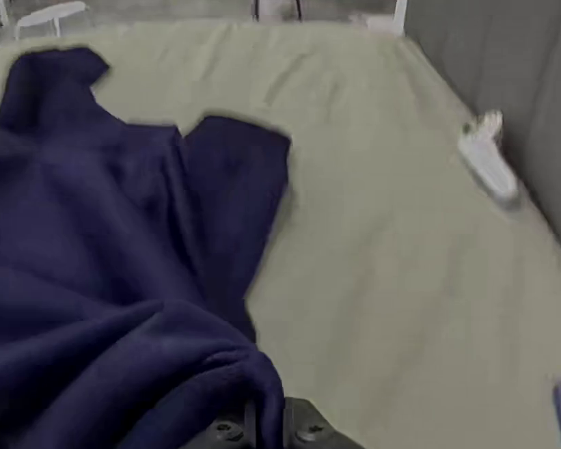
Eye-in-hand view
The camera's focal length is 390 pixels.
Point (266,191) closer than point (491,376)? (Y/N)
N
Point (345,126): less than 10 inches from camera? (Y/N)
N
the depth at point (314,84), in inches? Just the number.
21.8
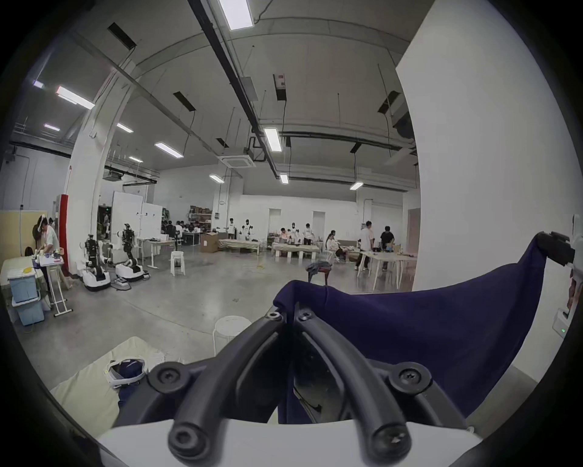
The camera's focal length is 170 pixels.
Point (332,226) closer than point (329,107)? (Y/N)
N
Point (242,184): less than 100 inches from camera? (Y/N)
N
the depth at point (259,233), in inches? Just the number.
308.9
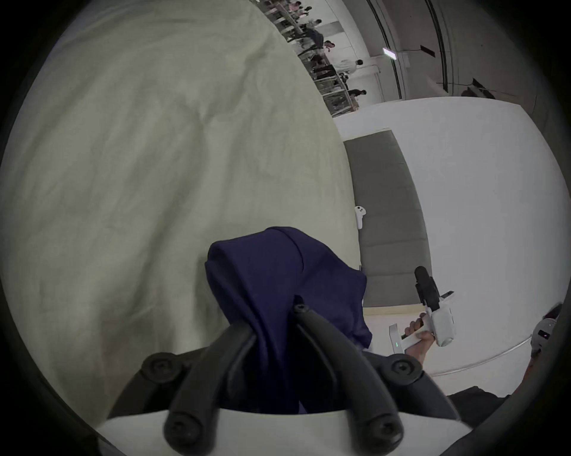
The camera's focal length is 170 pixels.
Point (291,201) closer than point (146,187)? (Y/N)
N
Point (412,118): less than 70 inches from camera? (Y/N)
Y
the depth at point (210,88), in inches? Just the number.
4.6
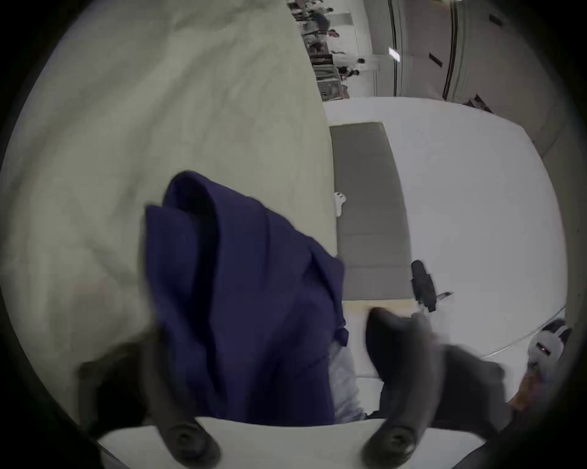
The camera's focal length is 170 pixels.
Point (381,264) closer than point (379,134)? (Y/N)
Y
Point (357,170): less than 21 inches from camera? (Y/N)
N
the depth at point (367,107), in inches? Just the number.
43.9
